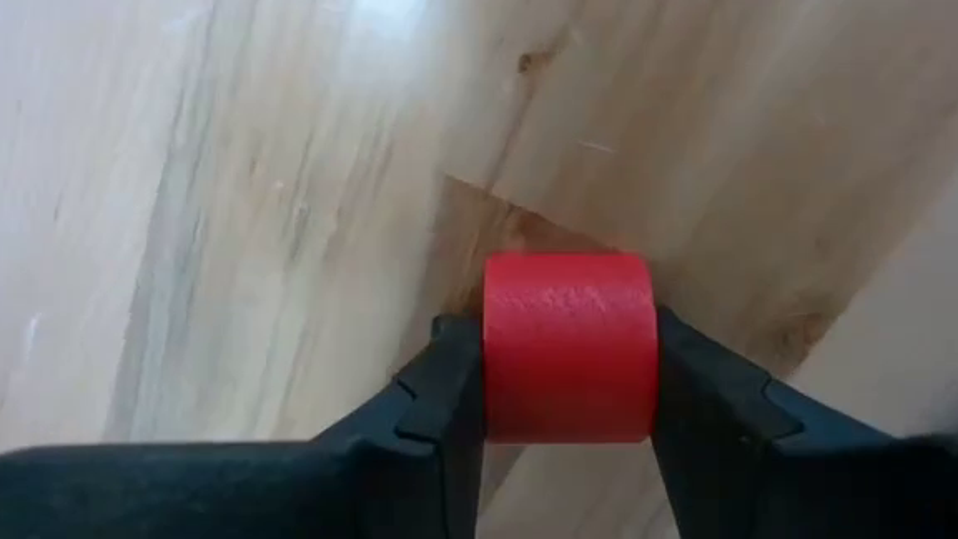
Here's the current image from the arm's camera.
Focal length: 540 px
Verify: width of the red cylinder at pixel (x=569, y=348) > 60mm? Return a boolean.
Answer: false
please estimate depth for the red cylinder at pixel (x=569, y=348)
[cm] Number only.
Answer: 8.5
